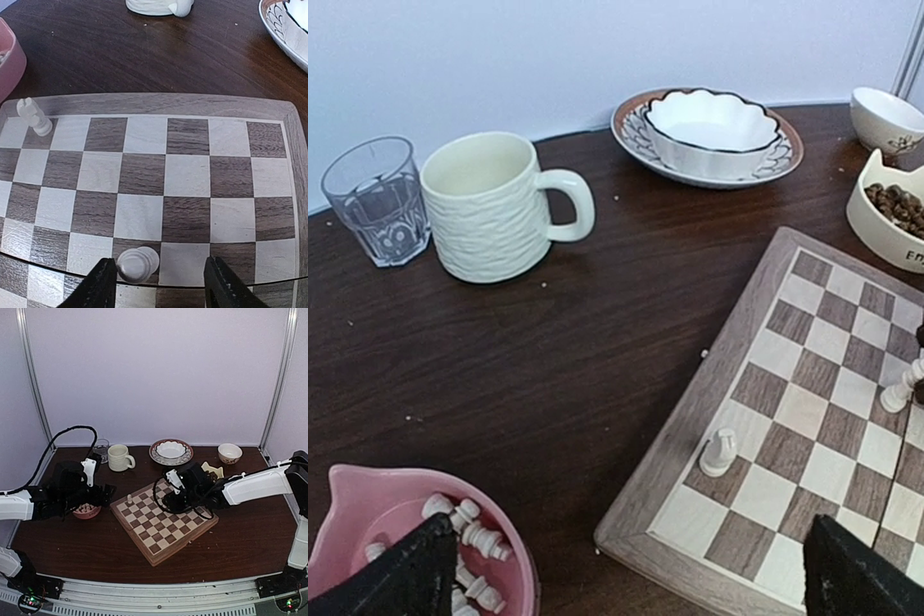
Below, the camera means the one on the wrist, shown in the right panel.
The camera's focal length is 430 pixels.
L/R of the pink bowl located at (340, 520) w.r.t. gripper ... Left.
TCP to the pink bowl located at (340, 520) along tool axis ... 5.9 centimeters.
